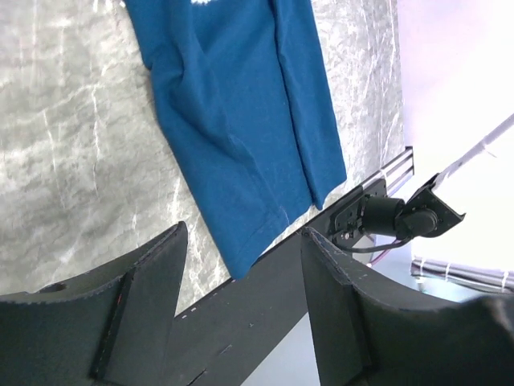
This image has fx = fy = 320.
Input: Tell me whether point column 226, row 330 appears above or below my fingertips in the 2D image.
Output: below
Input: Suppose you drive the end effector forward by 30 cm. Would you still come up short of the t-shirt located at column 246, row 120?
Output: no
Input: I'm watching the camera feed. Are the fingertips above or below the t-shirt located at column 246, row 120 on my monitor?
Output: below
